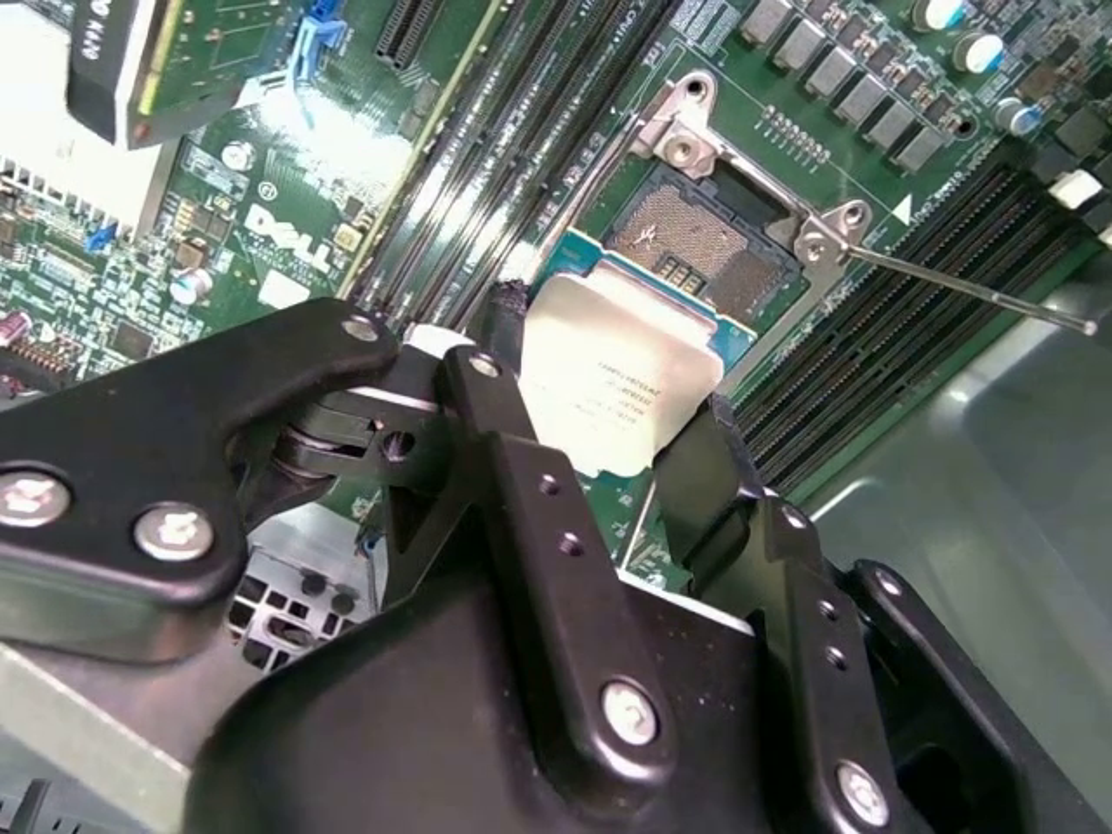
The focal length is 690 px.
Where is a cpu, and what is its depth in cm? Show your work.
Pixel: (614, 365)
Endpoints: (525, 320), (692, 415)
Span in the image = sqrt((692 - 525)**2 + (415 - 320)**2) = 192 px
True span ~ 4.3 cm
Distance = focal length * true span / span in the image = 690 * 4.3 / 192 = 15.5 cm
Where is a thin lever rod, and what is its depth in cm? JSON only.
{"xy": [973, 292], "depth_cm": 14.7}
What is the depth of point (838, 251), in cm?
19.0
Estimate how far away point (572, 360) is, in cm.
14.5
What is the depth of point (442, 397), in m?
0.11
